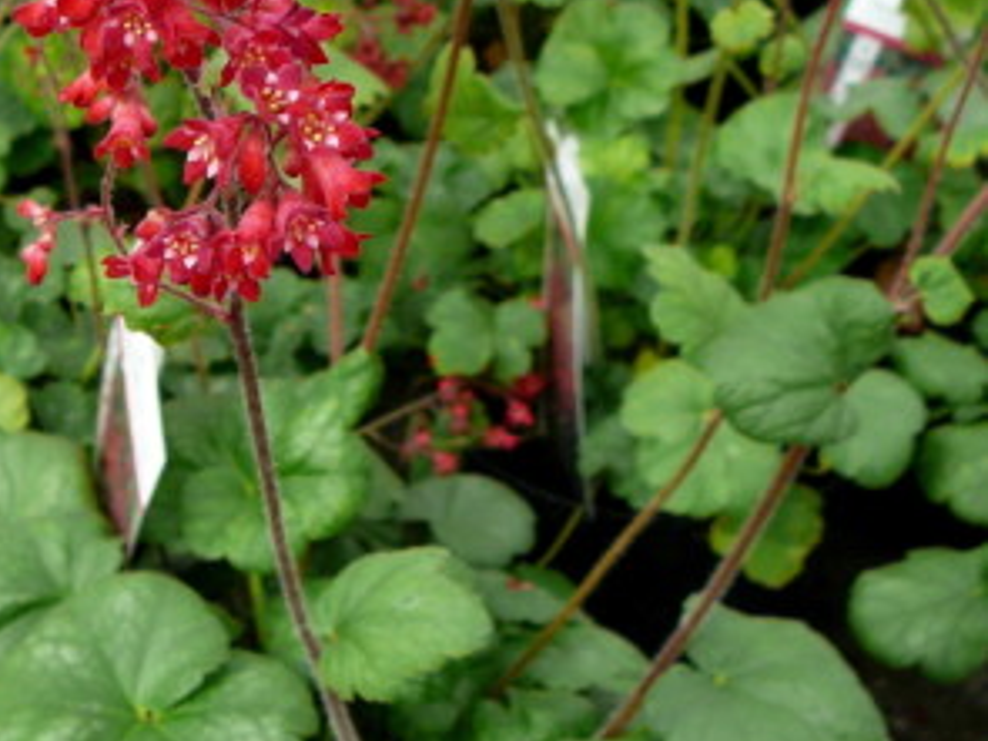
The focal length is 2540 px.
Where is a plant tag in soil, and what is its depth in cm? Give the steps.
Location: (567, 290)
Edge pixels: (560, 129), (571, 471)
Size in the image = √((571 - 560)² + (471 - 129)²) = 342 px
Real size ≈ 8.6 cm
Depth = focal length × real size / size in the image = 2540 × 8.6 / 342 = 63.9 cm
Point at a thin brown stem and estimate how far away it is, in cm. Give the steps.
Location: (711, 591)
Edge pixels: (611, 735), (808, 447)
Size in the image = √((808 - 611)² + (735 - 447)²) = 349 px
Real size ≈ 7.4 cm
Depth = focal length × real size / size in the image = 2540 × 7.4 / 349 = 53.9 cm
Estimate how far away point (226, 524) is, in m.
0.559
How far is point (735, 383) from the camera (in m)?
0.527
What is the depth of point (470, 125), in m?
0.654
